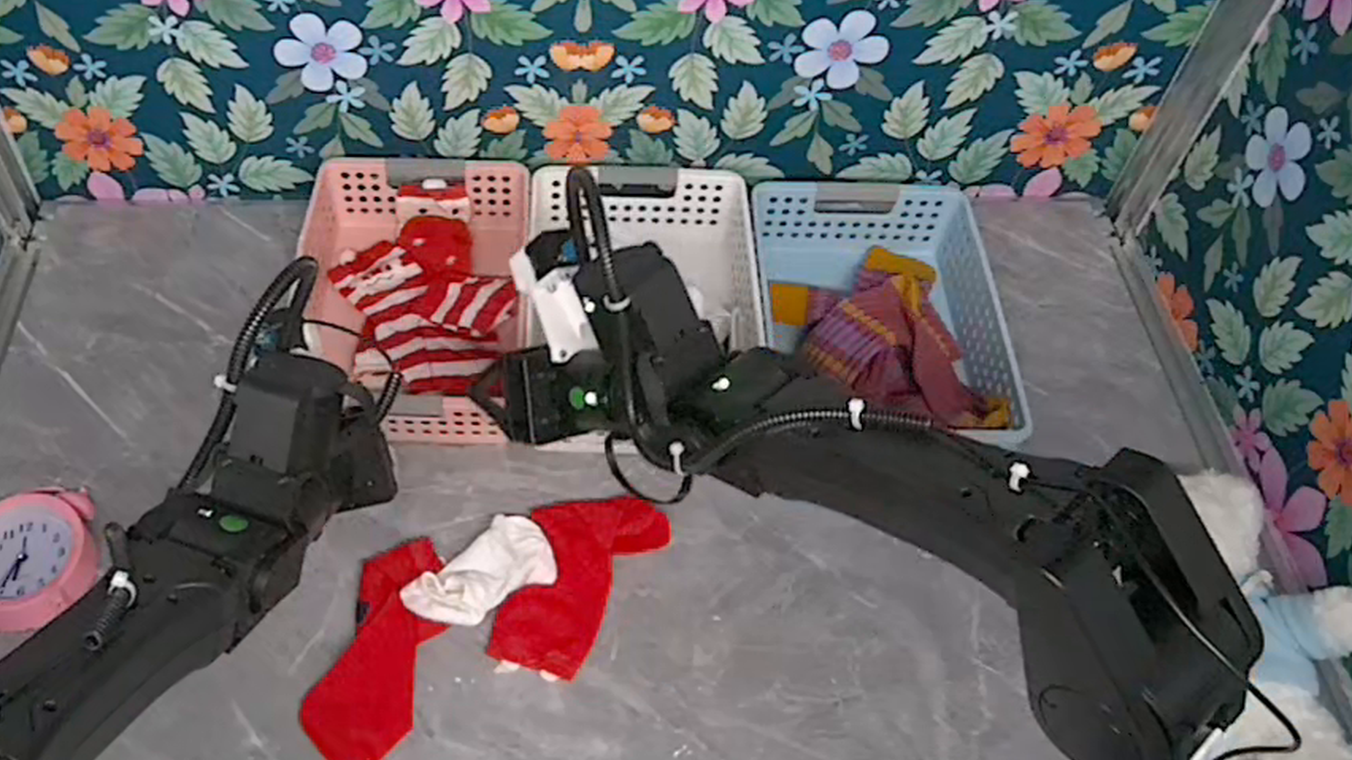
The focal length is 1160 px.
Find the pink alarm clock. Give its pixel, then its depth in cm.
(13, 552), 94.3 cm
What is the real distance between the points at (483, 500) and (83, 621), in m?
0.491
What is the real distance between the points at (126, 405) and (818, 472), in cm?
69.4
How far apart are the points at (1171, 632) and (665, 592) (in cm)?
46.7
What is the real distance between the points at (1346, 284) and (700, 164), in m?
0.571
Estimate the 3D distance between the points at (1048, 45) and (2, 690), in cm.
104.4
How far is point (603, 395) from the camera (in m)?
0.772
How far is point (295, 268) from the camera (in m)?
0.688
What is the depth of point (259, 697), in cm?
89.9
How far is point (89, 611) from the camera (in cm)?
55.4
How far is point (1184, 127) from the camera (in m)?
1.160
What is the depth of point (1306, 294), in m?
1.002
